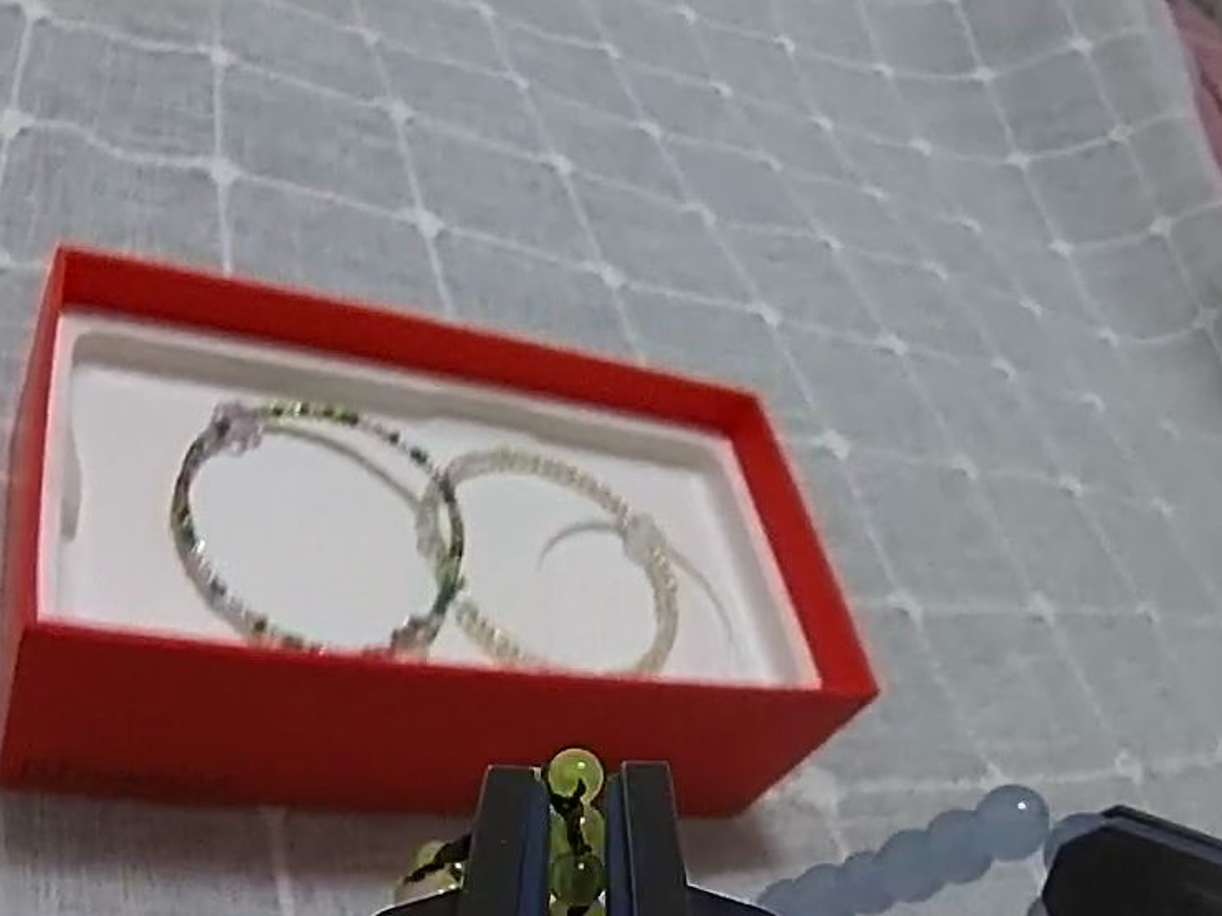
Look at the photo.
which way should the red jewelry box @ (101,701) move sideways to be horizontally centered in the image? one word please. right
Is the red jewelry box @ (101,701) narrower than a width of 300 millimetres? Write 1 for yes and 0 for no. 1
